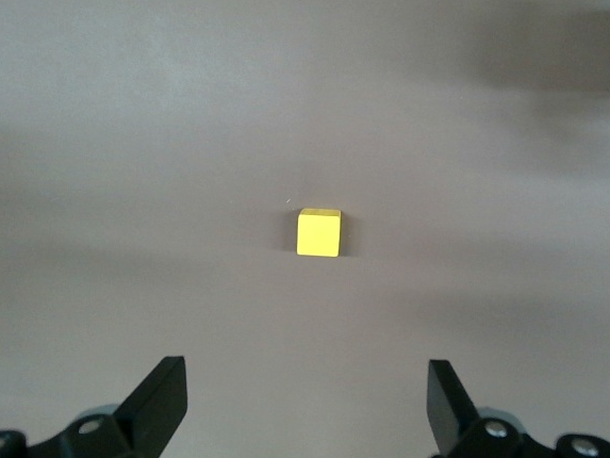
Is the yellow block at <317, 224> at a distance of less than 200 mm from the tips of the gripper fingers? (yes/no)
no
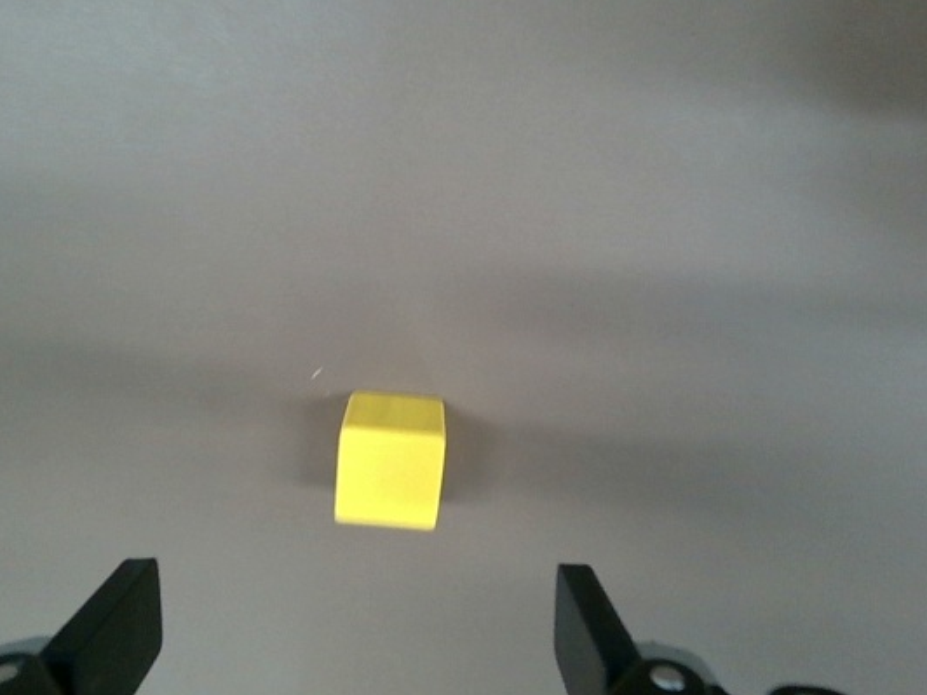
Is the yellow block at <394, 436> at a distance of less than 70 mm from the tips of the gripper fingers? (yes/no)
no
